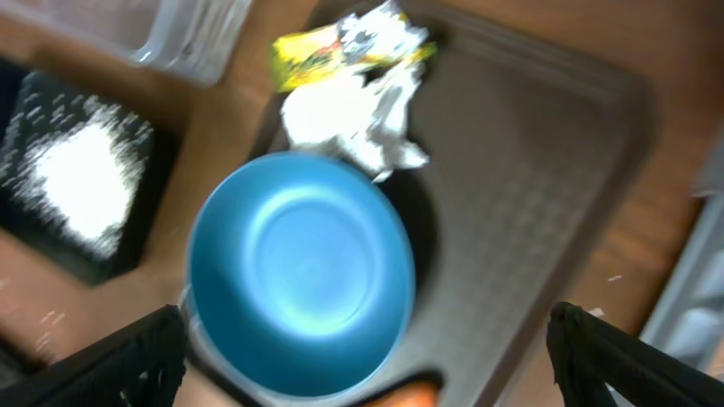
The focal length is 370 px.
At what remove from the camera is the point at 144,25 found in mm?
409

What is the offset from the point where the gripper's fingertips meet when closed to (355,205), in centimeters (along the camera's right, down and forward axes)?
(-0.2, -3.2, 23.1)

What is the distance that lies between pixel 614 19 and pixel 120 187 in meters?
0.50

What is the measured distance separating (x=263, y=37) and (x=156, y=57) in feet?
0.36

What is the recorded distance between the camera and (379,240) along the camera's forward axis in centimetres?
32.5

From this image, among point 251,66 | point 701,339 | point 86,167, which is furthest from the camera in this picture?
point 86,167

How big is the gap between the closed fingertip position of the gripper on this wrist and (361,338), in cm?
24.5

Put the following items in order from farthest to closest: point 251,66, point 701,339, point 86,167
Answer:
point 86,167
point 251,66
point 701,339

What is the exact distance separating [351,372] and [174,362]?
247 mm

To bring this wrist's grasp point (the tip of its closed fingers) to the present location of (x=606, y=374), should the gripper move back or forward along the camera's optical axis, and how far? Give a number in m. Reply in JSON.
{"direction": "back", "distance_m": 0.027}

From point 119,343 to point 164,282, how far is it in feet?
1.19

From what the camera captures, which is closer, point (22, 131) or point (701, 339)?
point (701, 339)

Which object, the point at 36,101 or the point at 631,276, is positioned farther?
the point at 36,101

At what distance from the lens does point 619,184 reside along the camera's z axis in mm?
279

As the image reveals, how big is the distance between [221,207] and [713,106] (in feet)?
1.29

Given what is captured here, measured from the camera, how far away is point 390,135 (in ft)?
1.02

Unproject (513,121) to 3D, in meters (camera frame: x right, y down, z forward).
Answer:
(0.127, -0.066, 0.301)

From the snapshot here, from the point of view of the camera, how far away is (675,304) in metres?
0.26

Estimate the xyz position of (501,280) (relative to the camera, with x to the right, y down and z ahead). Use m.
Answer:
(0.118, 0.065, 0.301)

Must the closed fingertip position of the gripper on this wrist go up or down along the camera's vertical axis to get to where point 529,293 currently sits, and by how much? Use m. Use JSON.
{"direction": "down", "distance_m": 0.039}

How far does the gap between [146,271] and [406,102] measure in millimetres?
332

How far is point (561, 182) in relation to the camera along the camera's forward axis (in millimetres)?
290

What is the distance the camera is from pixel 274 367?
33.4 cm

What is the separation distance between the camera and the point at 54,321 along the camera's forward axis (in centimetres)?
44.0

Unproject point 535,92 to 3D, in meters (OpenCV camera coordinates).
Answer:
(0.144, -0.089, 0.297)

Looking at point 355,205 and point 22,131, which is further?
point 22,131

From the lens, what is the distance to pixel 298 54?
1.077ft
